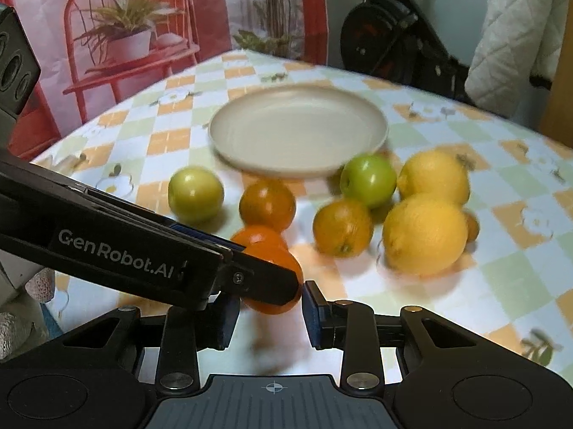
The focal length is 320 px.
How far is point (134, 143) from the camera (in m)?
0.38
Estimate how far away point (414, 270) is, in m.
0.19
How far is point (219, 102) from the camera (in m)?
0.44
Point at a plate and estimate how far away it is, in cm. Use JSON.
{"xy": [288, 131], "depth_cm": 35.6}
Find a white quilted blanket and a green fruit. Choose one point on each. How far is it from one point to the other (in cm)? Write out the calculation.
White quilted blanket: pixel (500, 73), depth: about 56.6 cm
Green fruit: pixel (368, 177), depth: about 24.1 cm
Offset in the image plane: about 57.8 cm
Depth offset = 56.6 - 24.1 = 32.5 cm
Total distance = sqrt(offset in the image plane^2 + depth offset^2) = sqrt(57.8^2 + 32.5^2) = 66.3 cm
